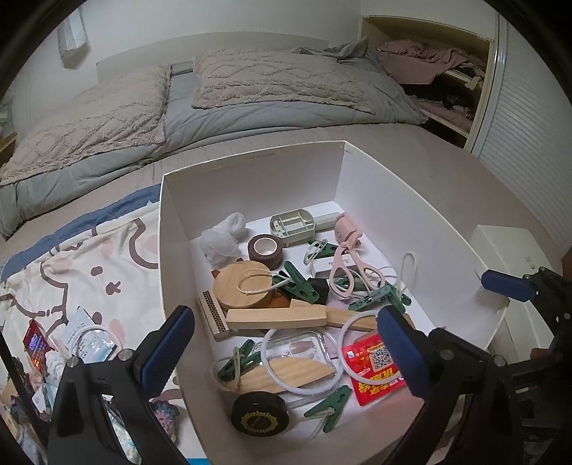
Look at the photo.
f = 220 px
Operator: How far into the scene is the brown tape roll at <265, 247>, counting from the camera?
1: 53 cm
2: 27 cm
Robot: 2
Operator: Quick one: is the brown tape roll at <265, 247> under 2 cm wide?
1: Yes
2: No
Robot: 2
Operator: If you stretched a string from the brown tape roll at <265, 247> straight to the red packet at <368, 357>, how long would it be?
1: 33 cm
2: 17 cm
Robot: 2
